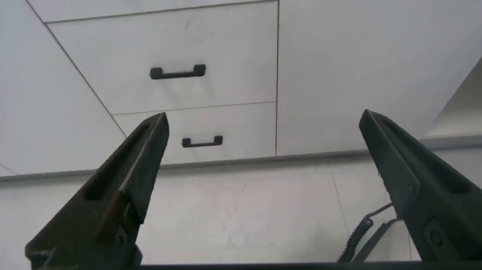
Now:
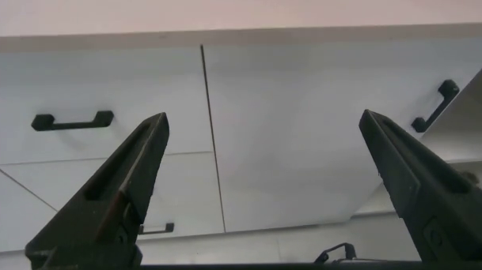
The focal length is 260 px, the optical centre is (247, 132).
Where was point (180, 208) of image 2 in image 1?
[232, 108]
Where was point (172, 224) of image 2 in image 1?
[220, 137]
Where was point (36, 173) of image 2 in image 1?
[87, 35]
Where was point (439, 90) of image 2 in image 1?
out of view
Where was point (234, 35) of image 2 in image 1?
out of view
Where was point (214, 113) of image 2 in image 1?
out of view
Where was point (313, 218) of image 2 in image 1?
hidden
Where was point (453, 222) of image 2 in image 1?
on the gripper
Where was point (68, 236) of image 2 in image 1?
on the gripper
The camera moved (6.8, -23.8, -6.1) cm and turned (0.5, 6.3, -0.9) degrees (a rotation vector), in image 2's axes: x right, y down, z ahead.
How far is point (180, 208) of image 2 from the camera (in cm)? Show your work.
In image 1: (232, 108)
Lens distortion: small
Corrected for the turn = (232, 108) rotated by (-0.5, -6.3, 0.9) degrees = (203, 110)
Disparity in y = 110 − 208 = -98 px
Pixels from centre = 110 − 132 = -22 px
Depth = (focal length × move down − pixels from centre × move ahead) ÷ disparity = (260 × (-23.8) − (-22) × (-6.1)) ÷ (-98) = (-6188 − 134.2) ÷ (-98) = -6322.2 ÷ (-98) = 64.5 cm
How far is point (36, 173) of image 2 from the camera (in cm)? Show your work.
In image 1: (87, 35)
Lens distortion: small
Corrected for the turn = (87, 35) rotated by (-0.5, -6.3, 0.9) degrees = (47, 27)
Disparity in y = 27 − 173 = -146 px
Pixels from centre = 27 − 132 = -105 px
Depth = (focal length × move down − pixels from centre × move ahead) ÷ disparity = (260 × (-23.8) − (-105) × (-6.1)) ÷ (-146) = (-6188 − 640.5) ÷ (-146) = -6828.5 ÷ (-146) = 46.8 cm
